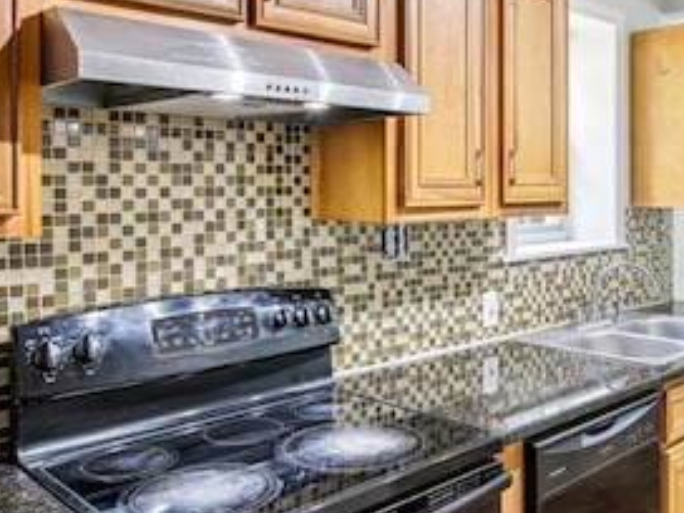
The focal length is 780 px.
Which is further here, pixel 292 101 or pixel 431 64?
pixel 431 64

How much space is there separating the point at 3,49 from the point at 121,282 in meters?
0.67

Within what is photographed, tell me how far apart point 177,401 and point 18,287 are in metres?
0.44

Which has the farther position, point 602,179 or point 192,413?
point 602,179

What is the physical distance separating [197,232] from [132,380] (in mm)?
397

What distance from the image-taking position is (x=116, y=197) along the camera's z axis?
190 cm

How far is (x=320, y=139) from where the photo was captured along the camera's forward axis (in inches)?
88.0

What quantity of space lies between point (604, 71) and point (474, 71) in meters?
1.35

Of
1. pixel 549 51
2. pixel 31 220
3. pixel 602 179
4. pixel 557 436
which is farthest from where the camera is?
pixel 602 179

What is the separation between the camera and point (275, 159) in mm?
2178

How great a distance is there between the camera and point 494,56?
7.46 feet

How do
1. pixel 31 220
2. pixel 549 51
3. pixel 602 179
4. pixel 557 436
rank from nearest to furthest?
pixel 31 220
pixel 557 436
pixel 549 51
pixel 602 179

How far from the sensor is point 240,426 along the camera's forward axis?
195cm

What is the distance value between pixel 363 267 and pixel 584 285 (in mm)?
1233

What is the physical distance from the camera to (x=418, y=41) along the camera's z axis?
81.4 inches

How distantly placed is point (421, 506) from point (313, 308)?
2.28 feet

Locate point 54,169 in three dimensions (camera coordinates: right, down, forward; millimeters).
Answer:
(-628, -201, 1816)

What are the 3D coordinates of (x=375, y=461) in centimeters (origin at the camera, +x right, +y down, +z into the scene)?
(8, 42, 165)

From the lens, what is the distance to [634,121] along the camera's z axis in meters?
3.32

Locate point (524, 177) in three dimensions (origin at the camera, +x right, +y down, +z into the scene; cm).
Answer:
(59, -25, 240)

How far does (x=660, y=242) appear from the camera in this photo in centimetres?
357

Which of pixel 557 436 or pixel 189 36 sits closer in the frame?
pixel 189 36

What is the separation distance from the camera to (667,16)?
11.9 feet
